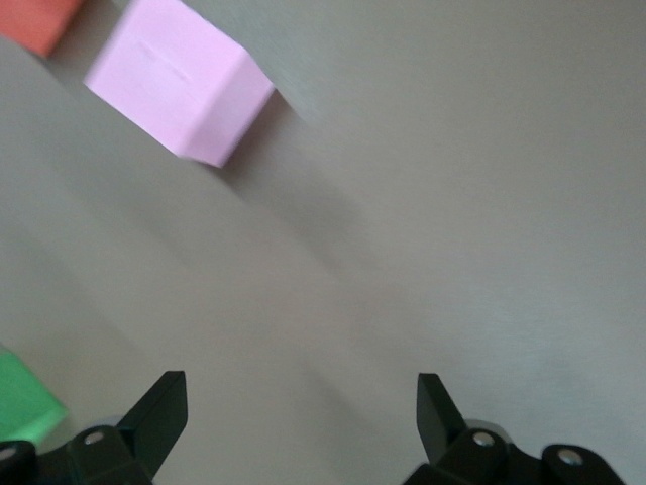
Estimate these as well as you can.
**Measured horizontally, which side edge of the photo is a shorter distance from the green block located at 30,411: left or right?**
Left.

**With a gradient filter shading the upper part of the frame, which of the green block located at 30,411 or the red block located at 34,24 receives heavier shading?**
The red block.

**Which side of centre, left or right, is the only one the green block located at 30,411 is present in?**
Left.

